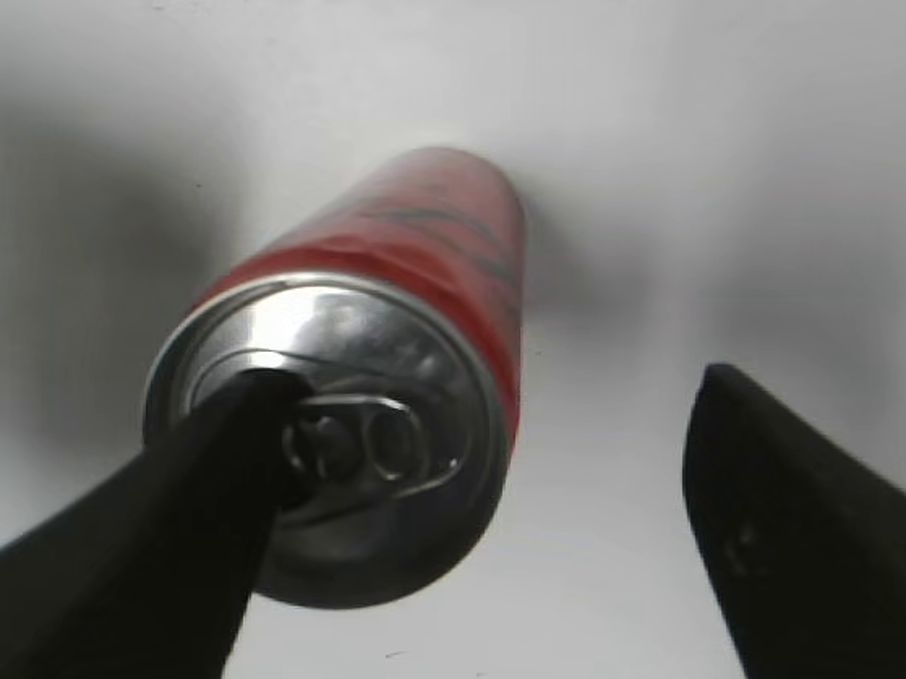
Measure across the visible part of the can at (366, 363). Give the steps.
Real size ≈ 5.6 cm
Endpoints: (275, 242), (487, 524)
Size in the image = √((487 - 275)² + (524 - 242)²) = 353 px
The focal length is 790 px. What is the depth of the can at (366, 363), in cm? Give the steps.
Distance from the camera = focal length × real size / size in the image = 790 × 5.6 / 353 = 12.5 cm
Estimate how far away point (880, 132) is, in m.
0.25
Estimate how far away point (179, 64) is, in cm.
26.2
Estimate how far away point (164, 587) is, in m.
0.08
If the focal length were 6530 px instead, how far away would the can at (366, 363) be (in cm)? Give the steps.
Distance from the camera = focal length × real size / size in the image = 6530 × 5.6 / 353 = 103.6 cm
